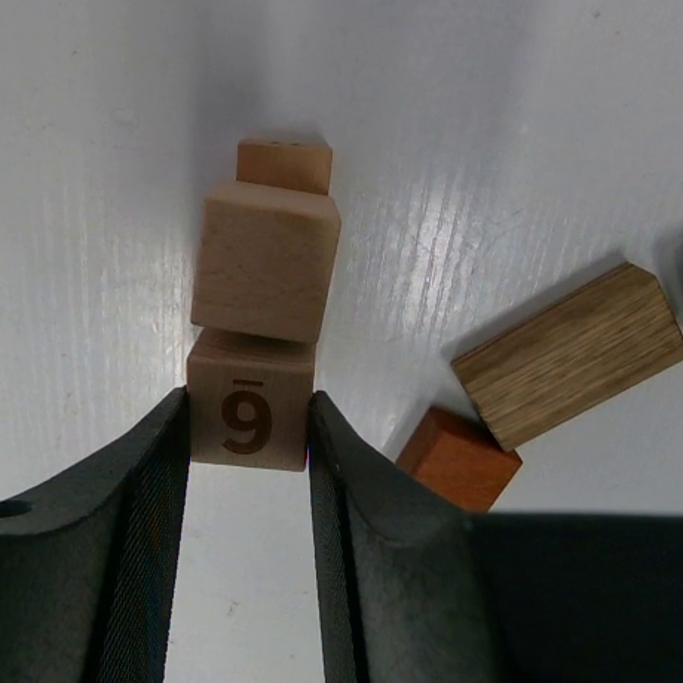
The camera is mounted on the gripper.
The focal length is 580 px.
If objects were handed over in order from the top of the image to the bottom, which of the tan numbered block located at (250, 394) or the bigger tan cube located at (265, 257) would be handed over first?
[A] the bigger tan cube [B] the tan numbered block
[A] the bigger tan cube
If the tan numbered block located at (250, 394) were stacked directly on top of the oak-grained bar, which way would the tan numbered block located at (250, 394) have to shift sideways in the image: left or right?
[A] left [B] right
[B] right
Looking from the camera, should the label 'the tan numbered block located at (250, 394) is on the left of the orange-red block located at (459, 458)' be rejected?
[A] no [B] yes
[A] no
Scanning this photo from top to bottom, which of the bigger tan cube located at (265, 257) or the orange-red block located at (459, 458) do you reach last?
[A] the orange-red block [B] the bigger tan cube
[A] the orange-red block
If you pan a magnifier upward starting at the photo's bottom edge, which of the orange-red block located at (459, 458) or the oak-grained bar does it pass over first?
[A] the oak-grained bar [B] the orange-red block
[B] the orange-red block
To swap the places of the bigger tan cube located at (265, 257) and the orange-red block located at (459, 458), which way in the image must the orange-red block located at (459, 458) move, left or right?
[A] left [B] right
[A] left
